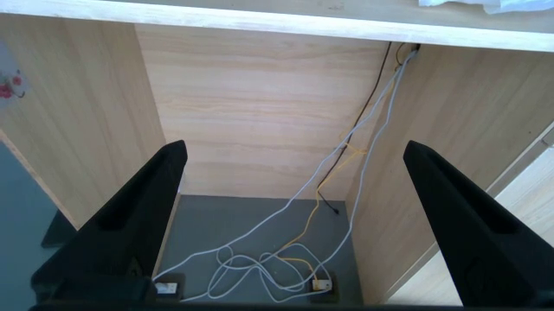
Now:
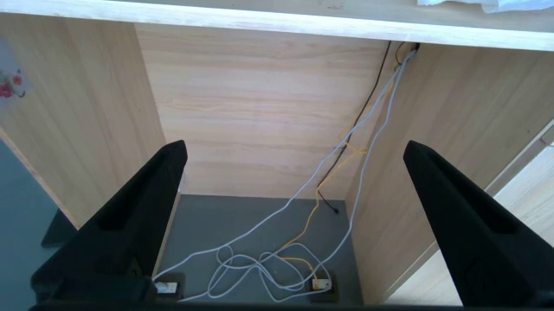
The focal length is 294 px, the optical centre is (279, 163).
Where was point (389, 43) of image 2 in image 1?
[390, 44]
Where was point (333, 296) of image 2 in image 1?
[333, 297]
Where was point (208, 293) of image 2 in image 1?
[208, 293]
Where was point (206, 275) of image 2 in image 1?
[206, 275]
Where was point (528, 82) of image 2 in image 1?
[529, 83]
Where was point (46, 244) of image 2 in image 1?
[46, 245]
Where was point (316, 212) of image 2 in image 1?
[316, 213]
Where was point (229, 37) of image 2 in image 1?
[229, 37]
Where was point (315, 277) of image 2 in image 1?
[315, 278]
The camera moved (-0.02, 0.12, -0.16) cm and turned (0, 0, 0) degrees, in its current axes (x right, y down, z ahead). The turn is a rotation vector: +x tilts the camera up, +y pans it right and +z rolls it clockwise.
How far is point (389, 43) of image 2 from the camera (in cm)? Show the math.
Match in image 1: (390, 44)
Lens distortion: small
Without the rotation = (390, 44) rotated by (0, 0, 0) degrees = (390, 44)
Disparity in x = 390 - 389 = 1 px, too small to triangulate
Depth: about 80.9 cm
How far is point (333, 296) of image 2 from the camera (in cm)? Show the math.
Match in image 1: (333, 297)
Lens distortion: small
Without the rotation = (333, 297) rotated by (0, 0, 0) degrees = (333, 297)
Disparity in y = 297 - 296 = 1 px, too small to triangulate
Depth: about 106.5 cm
